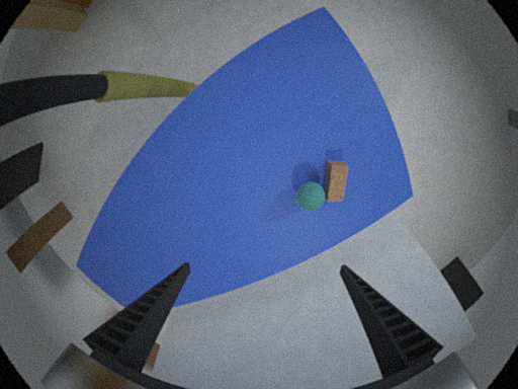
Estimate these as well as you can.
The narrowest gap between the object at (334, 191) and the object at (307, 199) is 10 millimeters.
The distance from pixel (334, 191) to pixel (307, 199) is 77 millimeters.
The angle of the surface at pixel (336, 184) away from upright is 90 deg.
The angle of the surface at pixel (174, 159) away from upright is 90 deg.
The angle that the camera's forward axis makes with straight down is 28 deg.
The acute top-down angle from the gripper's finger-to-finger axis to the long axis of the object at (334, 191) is 88 deg.
